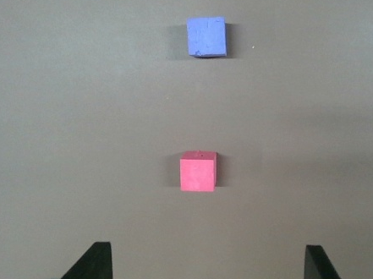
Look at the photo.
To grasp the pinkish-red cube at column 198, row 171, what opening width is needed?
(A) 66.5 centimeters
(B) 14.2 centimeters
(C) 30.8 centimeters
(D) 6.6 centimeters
D

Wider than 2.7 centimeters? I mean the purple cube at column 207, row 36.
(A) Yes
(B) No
A

